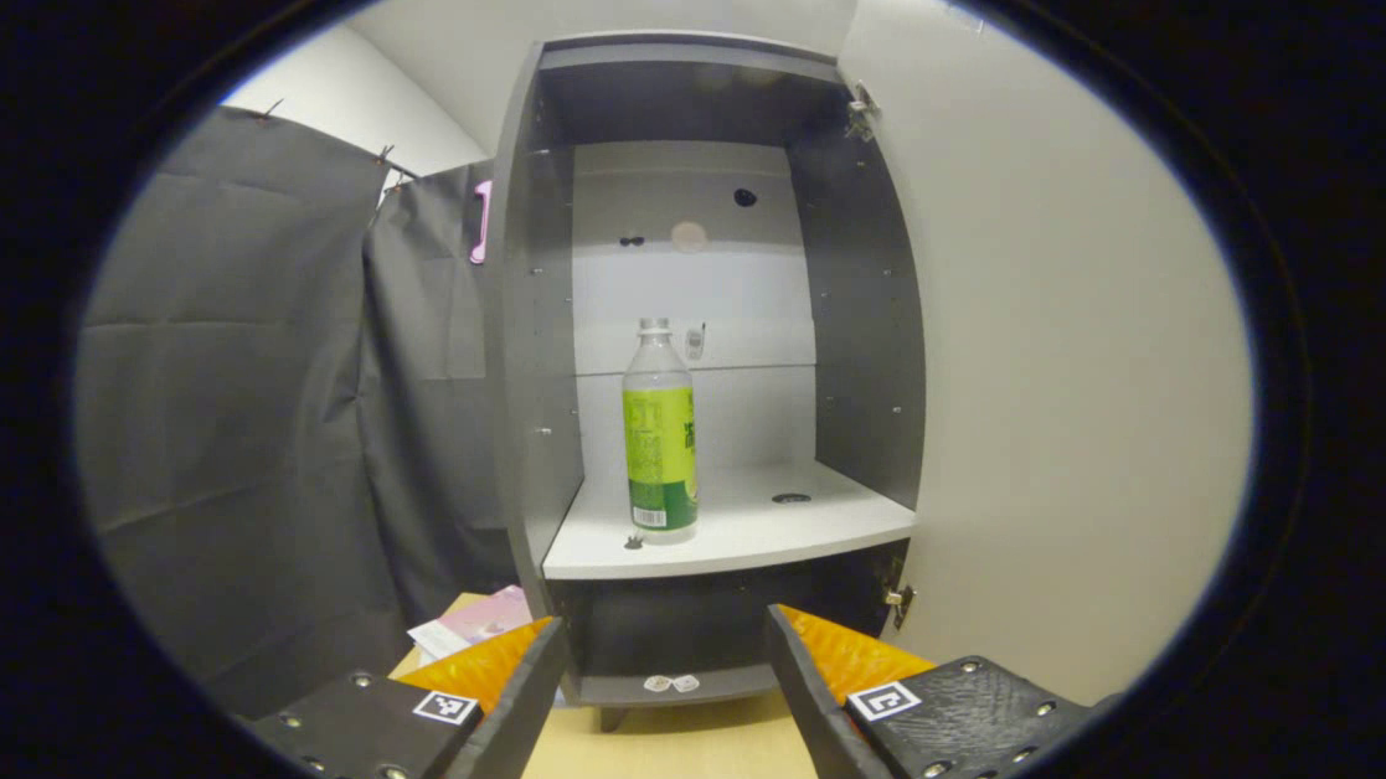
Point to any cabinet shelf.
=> (752, 537)
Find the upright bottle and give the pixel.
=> (659, 438)
